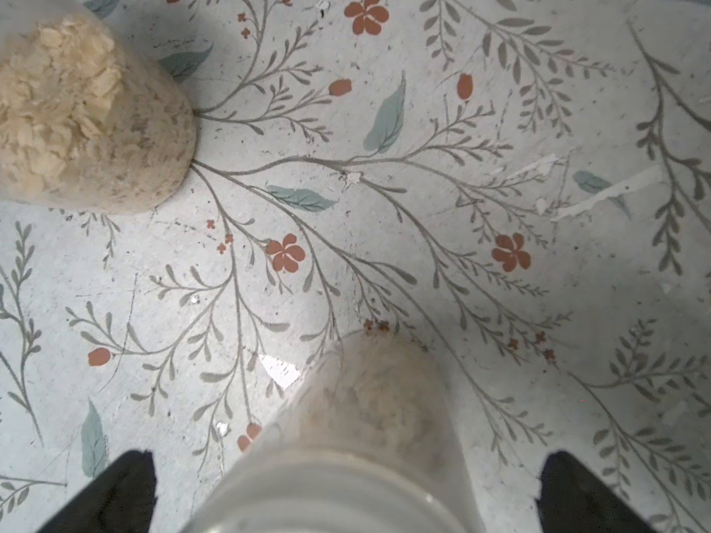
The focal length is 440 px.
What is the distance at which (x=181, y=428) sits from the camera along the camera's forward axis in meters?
0.187

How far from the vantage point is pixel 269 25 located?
0.576 ft

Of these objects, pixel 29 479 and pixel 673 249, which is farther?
pixel 29 479

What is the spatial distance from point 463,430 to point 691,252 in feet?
0.334

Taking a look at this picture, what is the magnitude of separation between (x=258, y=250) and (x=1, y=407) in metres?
0.133

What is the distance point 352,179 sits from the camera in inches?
6.84

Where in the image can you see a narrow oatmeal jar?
(341, 529)

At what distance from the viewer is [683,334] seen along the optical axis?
0.528ft

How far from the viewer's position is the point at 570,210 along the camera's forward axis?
0.537 feet

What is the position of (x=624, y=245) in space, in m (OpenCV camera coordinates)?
(0.098, -0.008, 0.162)

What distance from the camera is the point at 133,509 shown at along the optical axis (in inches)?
3.62

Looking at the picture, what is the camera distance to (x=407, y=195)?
17.1 centimetres

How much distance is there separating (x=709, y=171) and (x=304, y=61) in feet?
0.513

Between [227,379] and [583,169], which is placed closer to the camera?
[583,169]

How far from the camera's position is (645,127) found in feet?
0.522

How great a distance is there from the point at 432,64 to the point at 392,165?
4.0cm

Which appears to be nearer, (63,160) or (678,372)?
(63,160)

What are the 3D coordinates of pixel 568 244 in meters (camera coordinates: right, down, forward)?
(0.079, -0.008, 0.164)
